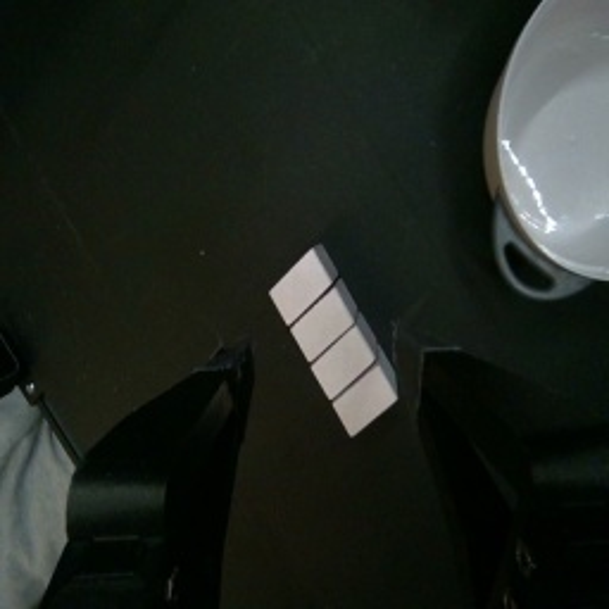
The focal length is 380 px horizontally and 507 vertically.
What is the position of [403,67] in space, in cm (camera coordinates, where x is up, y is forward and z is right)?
(12.2, 25.3, 6.8)

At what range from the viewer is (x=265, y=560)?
1.042 ft

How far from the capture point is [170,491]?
0.235 feet

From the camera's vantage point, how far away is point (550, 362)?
0.829 feet

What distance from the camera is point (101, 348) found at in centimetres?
32.7

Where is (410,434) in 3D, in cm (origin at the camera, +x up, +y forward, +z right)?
(-7.2, 27.7, 7.9)

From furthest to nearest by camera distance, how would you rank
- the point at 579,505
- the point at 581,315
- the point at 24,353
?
1. the point at 24,353
2. the point at 581,315
3. the point at 579,505

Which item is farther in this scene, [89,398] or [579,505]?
[89,398]

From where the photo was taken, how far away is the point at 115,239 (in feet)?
1.026

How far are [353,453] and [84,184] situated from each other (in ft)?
0.912

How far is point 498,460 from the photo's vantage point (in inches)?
3.18

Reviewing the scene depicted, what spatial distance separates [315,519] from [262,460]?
56 millimetres

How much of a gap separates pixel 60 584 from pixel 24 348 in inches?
13.88

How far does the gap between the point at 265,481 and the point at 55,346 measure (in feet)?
0.695

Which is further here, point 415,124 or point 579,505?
point 415,124

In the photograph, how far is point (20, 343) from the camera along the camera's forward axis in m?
0.344

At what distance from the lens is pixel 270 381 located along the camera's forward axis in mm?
298

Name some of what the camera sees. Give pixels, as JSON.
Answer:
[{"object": "white round dish", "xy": [562, 132]}, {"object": "sushi roll", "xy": [334, 348]}]
